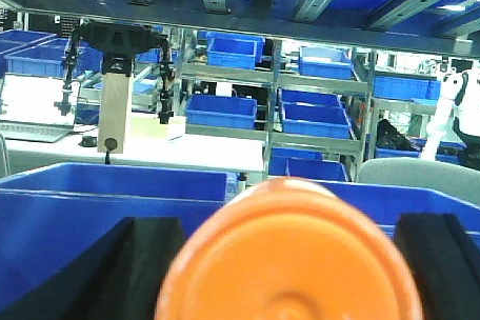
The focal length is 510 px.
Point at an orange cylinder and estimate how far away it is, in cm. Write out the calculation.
Location: (290, 303)
Edge pixels: (165, 277), (412, 277)
Size in the image = 412 - 165 = 247 px
Actual size ~ 4.3 cm
Depth = focal length * actual size / size in the image = 510 * 4.3 / 247 = 8.9 cm
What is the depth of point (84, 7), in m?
0.98
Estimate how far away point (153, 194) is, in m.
1.04
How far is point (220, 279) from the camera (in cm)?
8.9
